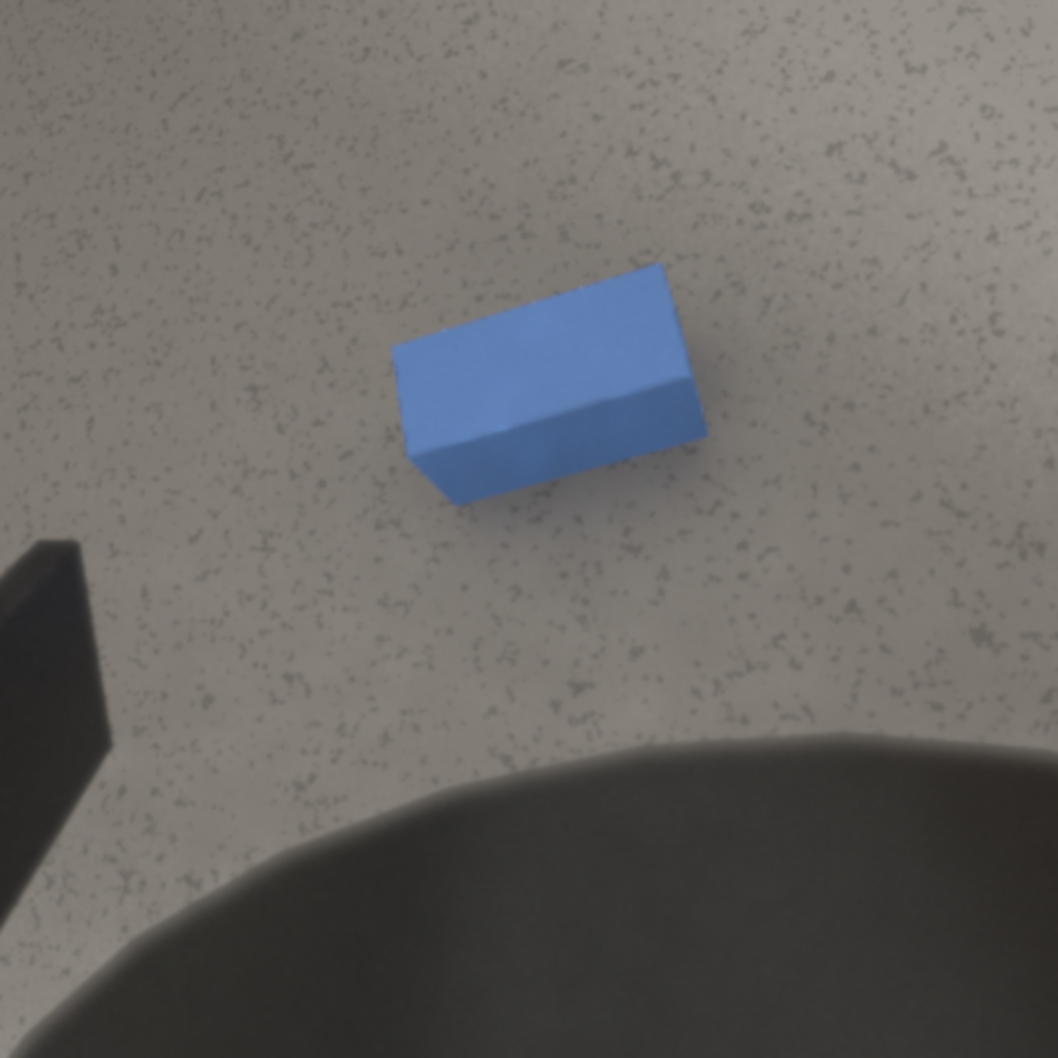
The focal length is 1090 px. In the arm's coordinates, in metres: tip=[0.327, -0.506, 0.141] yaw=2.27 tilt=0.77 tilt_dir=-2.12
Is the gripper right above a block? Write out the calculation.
Block: pixel (550, 389)
Spot straight below the gripper: (732, 777)
Error right in the image ≈ -0.029 m
Error up in the image ≈ 0.074 m
Image right, in the arm's axes = (cos(yaw), sin(yaw)) = (cos(2.27), sin(2.27)) = (-0.644, 0.765)
Image up, in the arm's axes = (-sin(yaw), cos(yaw)) = (-0.765, -0.644)
Move = error right × image right + error up × image up = -0.029 × (-0.644, 0.765) + 0.074 × (-0.765, -0.644) = (-0.038, -0.070) m
Goal = tip + move = (0.327, -0.506) + (-0.038, -0.070) = (0.289, -0.576) m
Distance to move = √((-0.038)² + (-0.070)²) = 0.080 m
Lined up (within 0.02 m)? 0.080 ≥ 0.02, so no
